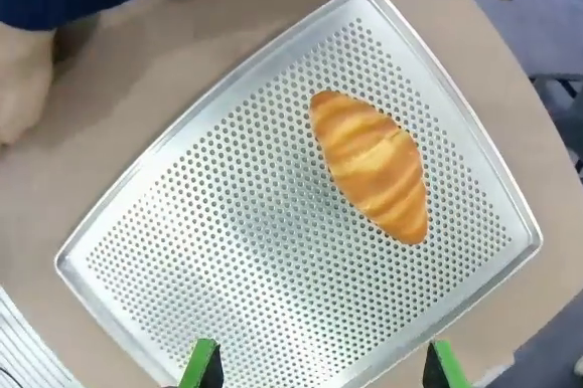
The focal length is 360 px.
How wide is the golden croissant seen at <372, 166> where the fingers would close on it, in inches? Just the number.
2.7
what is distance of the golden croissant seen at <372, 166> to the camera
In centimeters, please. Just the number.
25.8
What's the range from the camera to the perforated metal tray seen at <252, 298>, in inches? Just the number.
13.1
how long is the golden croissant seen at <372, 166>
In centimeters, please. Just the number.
13.1
